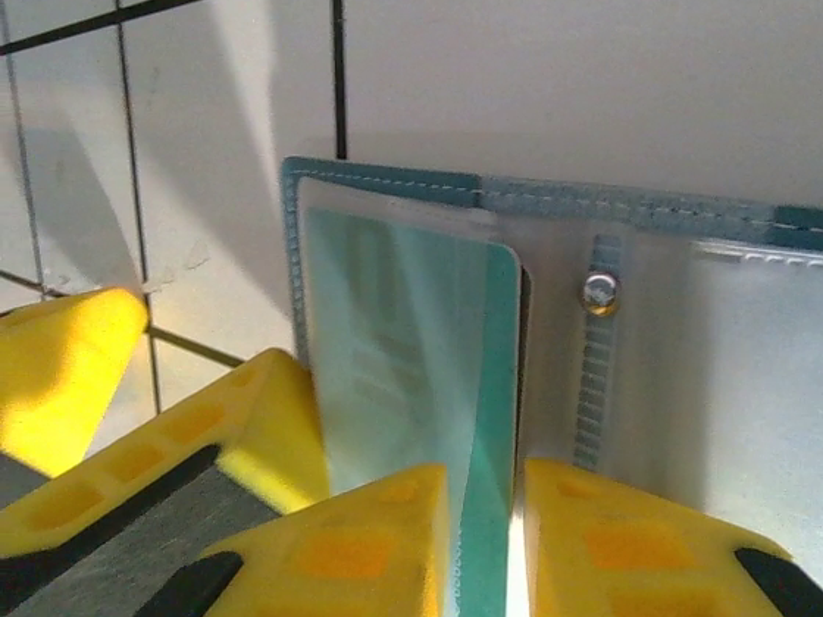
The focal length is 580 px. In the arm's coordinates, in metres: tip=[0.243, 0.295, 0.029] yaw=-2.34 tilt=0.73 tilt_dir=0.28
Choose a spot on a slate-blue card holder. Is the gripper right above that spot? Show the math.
Slate-blue card holder: pixel (706, 360)
Spot straight below the gripper: (507, 475)
Error right in the picture ≈ 0.029 m
Error up in the picture ≈ 0.023 m
Picture right, in the arm's axes = (cos(yaw), sin(yaw)) = (cos(-2.34), sin(-2.34)) = (-0.696, -0.718)
Picture up, in the arm's axes = (-sin(yaw), cos(yaw)) = (0.718, -0.696)
Move = error right × picture right + error up × picture up = 0.029 × (-0.696, -0.718) + 0.023 × (0.718, -0.696) = (-0.004, -0.037) m
New position = tip + move = (0.243, 0.295) + (-0.004, -0.037) = (0.239, 0.258) m
Distance to move = √((-0.004)² + (-0.037)²) = 0.037 m
Lined up (within 0.02 m)? 0.037 ≥ 0.02, so no
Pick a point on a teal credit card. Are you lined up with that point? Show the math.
Teal credit card: pixel (419, 360)
Spot straight below the gripper: (507, 475)
Error right in the picture ≈ -0.020 m
Error up in the picture ≈ 0.017 m
Picture right, in the arm's axes = (cos(yaw), sin(yaw)) = (cos(-2.34), sin(-2.34)) = (-0.696, -0.718)
Picture up, in the arm's axes = (-sin(yaw), cos(yaw)) = (0.718, -0.696)
Move = error right × picture right + error up × picture up = -0.020 × (-0.696, -0.718) + 0.017 × (0.718, -0.696) = (0.026, 0.003) m
New position = tip + move = (0.243, 0.295) + (0.026, 0.003) = (0.269, 0.298) m
Distance to move = √(0.026² + 0.003²) = 0.026 m
Lined up (within 0.02 m)? 0.026 ≥ 0.02, so no
